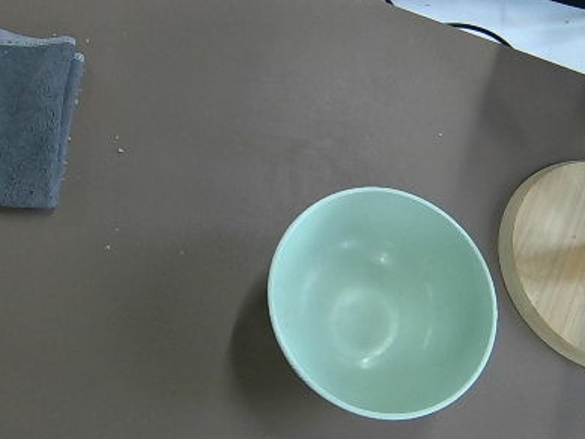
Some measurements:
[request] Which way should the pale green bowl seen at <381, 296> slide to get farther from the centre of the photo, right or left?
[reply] right
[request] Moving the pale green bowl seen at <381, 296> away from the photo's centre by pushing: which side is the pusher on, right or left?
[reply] left
